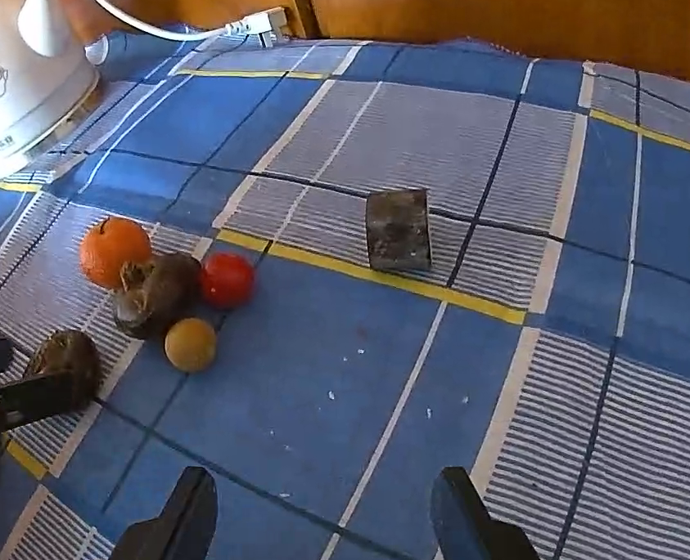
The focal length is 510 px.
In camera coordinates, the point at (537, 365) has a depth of 7.5 inches.
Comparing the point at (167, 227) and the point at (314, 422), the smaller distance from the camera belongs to the point at (314, 422).
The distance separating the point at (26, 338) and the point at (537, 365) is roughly 10.7 inches.
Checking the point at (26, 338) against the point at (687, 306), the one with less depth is the point at (687, 306).
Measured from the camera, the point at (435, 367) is 7.9 inches away.
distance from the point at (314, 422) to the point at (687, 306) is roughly 6.9 inches
